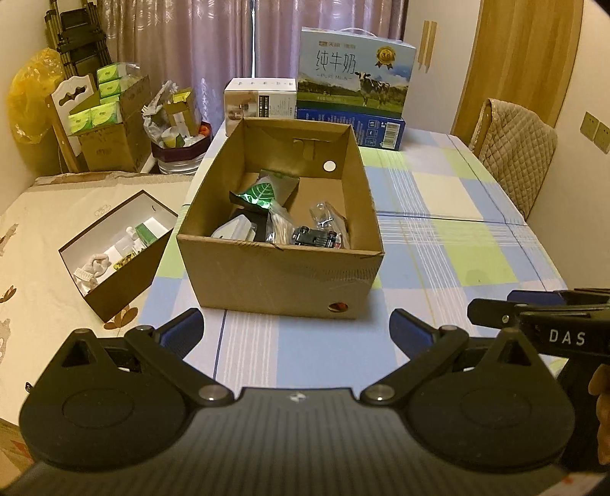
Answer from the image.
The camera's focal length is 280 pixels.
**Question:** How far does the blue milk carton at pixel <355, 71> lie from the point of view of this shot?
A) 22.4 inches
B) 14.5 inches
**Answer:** A

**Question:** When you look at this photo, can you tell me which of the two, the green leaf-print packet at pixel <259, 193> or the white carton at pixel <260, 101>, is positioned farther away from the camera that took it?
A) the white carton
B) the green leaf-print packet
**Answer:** A

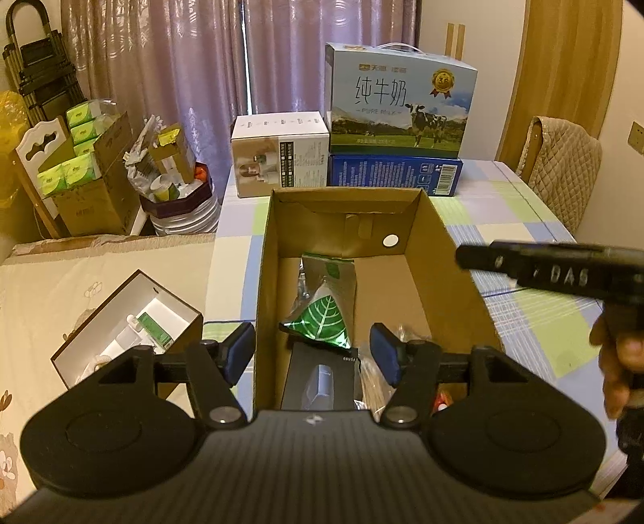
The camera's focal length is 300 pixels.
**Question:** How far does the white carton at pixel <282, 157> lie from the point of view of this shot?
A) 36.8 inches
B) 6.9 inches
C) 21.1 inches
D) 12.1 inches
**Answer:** C

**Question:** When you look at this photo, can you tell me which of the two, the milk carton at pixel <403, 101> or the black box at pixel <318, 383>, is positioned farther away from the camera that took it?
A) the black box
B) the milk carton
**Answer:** B

